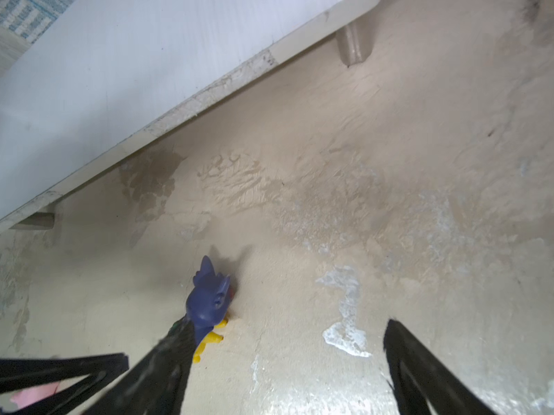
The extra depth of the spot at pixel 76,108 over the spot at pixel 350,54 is 6 centimetres.
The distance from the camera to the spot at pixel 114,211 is 30 centimetres.
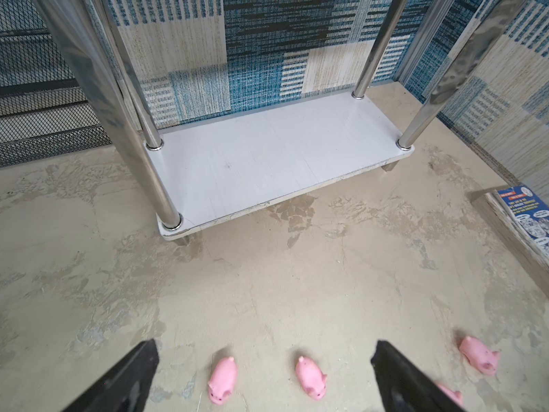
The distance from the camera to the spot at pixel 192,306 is 35 centimetres.
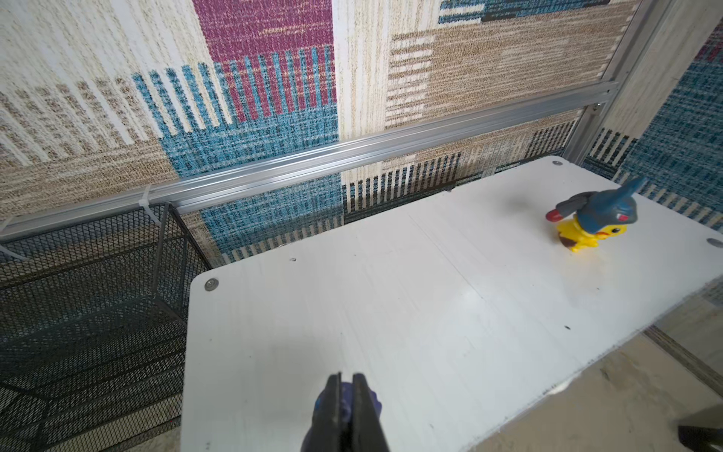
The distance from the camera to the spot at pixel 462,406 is 16 centimetres.
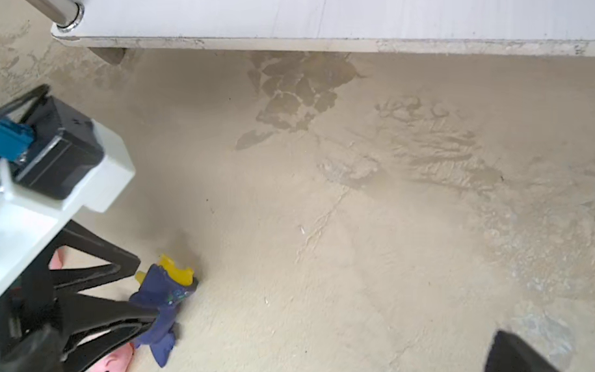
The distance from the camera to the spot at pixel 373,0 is 29 centimetres.
